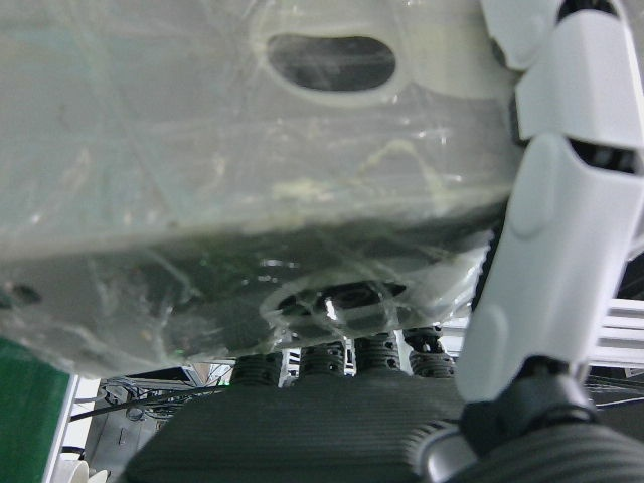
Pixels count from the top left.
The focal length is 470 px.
Question: Is the spot at (369, 173) at less than 200 mm from the camera?
Answer: Yes.

Question: checking depth order, the box at (252, 151) or the spot at (576, 162) nearer the camera? Tell me briefly.
Answer: The closer one is the spot at (576, 162).

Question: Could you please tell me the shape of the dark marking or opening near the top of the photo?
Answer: It is a rounded, elongated oval.

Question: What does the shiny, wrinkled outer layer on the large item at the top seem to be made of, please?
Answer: It seems to be made of clear plastic film.

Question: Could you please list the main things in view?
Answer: A robotic hand, a wrapped box-like object, cables

